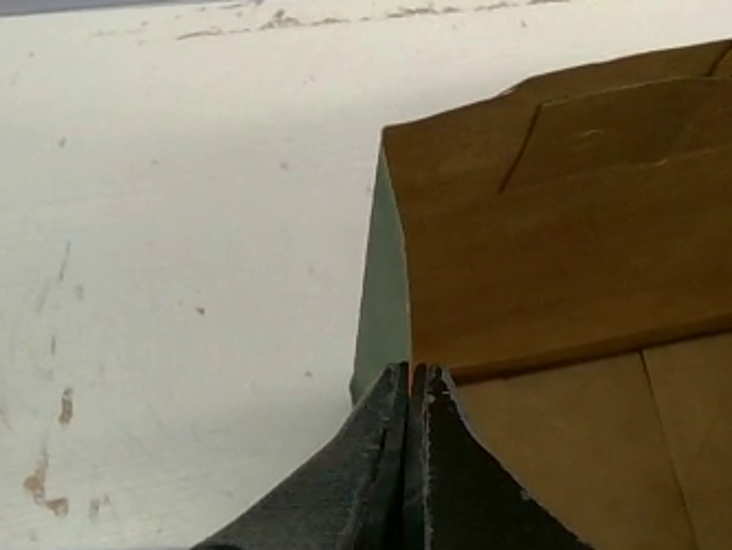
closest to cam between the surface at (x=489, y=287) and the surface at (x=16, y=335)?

the surface at (x=489, y=287)

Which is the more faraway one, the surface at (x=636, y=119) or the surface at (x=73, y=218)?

the surface at (x=73, y=218)

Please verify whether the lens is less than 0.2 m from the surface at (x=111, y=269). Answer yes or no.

no

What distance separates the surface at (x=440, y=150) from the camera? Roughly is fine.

0.16 m

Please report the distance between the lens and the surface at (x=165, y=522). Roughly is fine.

0.37 m

